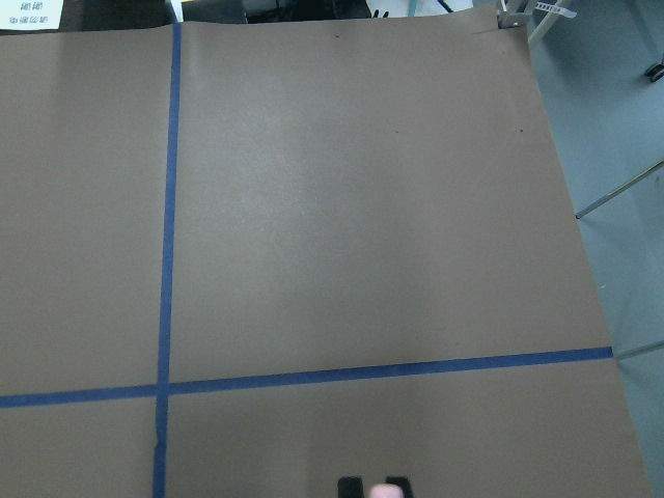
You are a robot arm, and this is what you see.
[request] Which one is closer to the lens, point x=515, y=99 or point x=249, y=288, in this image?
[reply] point x=249, y=288
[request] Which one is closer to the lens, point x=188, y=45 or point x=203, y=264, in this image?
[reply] point x=203, y=264
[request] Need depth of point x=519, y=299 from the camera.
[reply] 45.0 cm
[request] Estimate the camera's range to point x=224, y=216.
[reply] 47.1 cm
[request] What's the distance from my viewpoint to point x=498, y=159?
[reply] 50.4 cm
